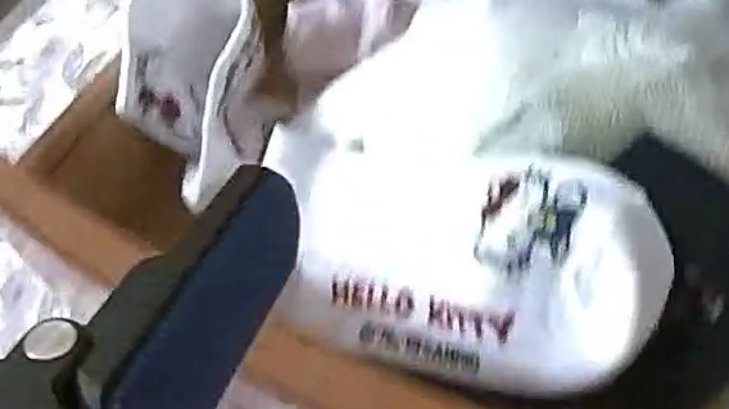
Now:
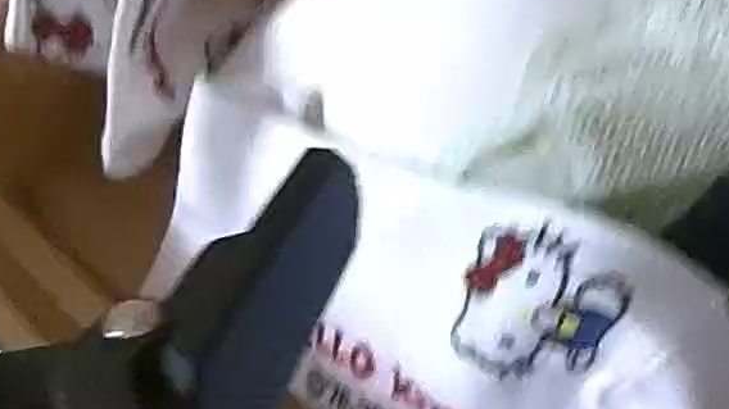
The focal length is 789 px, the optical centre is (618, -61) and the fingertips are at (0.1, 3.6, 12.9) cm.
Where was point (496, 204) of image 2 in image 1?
[498, 163]
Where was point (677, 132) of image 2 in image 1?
[604, 104]
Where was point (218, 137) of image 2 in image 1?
[294, 162]
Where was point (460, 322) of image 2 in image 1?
[479, 240]
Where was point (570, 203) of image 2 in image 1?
[544, 151]
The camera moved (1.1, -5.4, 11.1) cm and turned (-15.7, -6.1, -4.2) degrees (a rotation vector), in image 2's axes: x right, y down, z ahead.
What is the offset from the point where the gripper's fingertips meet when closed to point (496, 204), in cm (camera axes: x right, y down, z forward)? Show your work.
In image 1: (498, 163)
Lens distortion: small
With the camera's turn undone = (498, 163) rotated by (15.7, 6.1, 4.2) degrees = (579, -66)
Shift in y = -66 - 204 = -270 px
Pixels from centre = -66 - (-61) = -5 px
Depth = (focal length * move down - pixels from centre * move ahead) / shift = (789 * (-5.4) - (-5) * 11.1) / (-270) = (-4260.6 - (-55.5)) / (-270) = -4205.1 / (-270) = 15.6 cm
Right of the camera: about -2.6 cm
Down from the camera: about 5.5 cm
From the fingertips = (right, down, depth) - fingertips = (-2.6, 5.5, 15.6) - (0.1, 3.6, 12.9) = (-2.7, 1.9, 2.7) cm
Would the fingertips close on that exact spot? no
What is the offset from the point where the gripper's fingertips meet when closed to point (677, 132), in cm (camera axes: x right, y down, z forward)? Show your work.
In image 1: (604, 104)
Lens distortion: small
With the camera's turn undone = (604, 104) rotated by (15.7, 6.1, 4.2) degrees = (684, -113)
Shift in y = -113 - 132 = -245 px
Pixels from centre = -113 - (-61) = -52 px
Depth = (focal length * move down - pixels from centre * move ahead) / shift = (789 * (-5.4) - (-52) * 11.1) / (-245) = (-4260.6 - (-577.2)) / (-245) = -3683.4 / (-245) = 15.0 cm
Right of the camera = (x - centre x) * depth / focal length = (677 - 618) * 15.0 / 789 = 1.1 cm
Down from the camera = (y - centre y) * depth / focal length = (132 - (-61)) * 15.0 / 789 = 3.7 cm
From the fingertips = (right, down, depth) - fingertips = (1.1, 3.7, 15.0) - (0.1, 3.6, 12.9) = (1.0, 0.1, 2.1) cm
Would the fingertips close on that exact spot? no
